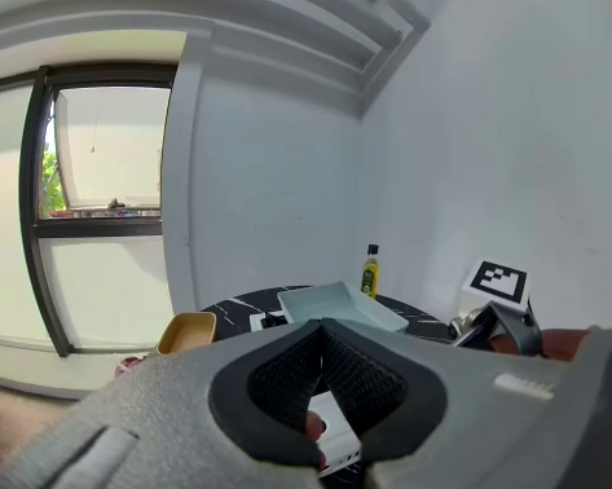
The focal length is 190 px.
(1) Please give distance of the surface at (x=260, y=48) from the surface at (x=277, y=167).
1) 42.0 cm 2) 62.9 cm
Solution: 2) 62.9 cm
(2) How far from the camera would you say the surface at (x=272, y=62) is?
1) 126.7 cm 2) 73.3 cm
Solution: 2) 73.3 cm
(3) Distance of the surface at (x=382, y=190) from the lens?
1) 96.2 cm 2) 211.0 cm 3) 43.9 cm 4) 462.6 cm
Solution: 1) 96.2 cm
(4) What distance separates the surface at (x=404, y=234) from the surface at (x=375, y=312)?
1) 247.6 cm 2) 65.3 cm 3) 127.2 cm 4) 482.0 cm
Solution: 2) 65.3 cm
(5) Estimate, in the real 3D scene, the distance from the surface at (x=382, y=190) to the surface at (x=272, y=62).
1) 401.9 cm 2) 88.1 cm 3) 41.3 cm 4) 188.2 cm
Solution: 2) 88.1 cm
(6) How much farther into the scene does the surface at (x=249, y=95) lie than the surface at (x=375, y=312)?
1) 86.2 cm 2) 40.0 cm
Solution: 2) 40.0 cm
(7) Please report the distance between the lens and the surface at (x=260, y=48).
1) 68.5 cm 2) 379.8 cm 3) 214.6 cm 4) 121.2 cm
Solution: 1) 68.5 cm
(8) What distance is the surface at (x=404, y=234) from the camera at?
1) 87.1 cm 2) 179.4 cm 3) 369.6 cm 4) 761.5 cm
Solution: 1) 87.1 cm
